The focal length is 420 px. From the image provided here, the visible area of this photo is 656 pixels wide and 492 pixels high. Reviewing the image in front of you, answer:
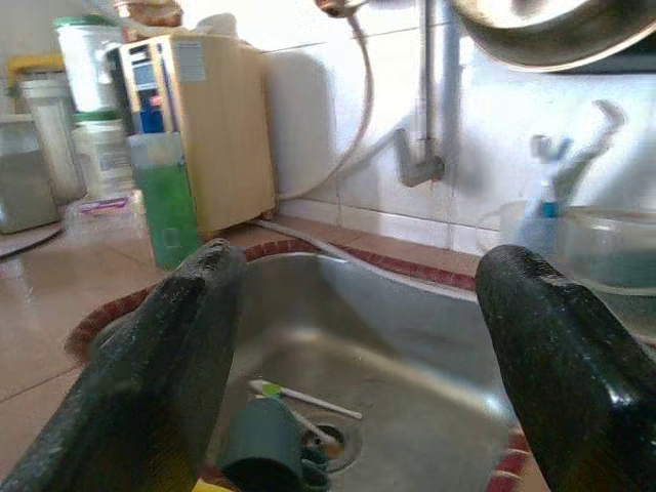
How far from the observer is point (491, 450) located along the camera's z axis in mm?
419

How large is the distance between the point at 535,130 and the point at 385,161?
0.637 feet

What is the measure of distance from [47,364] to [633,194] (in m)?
0.565

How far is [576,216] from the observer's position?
0.355 m

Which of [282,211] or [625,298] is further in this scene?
[282,211]

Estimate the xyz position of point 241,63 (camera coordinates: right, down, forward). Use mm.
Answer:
(-129, -259, 601)

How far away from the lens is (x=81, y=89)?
0.752 metres

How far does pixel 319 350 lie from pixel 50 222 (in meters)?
0.576

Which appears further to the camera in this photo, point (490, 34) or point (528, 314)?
point (490, 34)

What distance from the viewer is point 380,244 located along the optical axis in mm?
581

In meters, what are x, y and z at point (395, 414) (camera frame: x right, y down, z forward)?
(0.077, 0.204, 0.485)

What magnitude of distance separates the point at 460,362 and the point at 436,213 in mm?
190

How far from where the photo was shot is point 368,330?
559 mm

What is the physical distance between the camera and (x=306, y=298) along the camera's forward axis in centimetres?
60.4

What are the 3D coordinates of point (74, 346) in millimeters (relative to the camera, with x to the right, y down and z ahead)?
(-236, 98, 380)

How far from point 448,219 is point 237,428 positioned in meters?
0.351

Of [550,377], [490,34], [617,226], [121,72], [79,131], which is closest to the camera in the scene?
[550,377]

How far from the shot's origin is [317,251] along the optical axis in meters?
0.590

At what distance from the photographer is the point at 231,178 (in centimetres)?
61.6

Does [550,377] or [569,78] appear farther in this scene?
[569,78]

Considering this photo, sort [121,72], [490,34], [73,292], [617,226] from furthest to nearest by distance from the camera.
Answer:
1. [121,72]
2. [73,292]
3. [490,34]
4. [617,226]

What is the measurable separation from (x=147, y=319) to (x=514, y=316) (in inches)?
2.63

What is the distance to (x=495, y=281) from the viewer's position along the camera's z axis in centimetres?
9.0
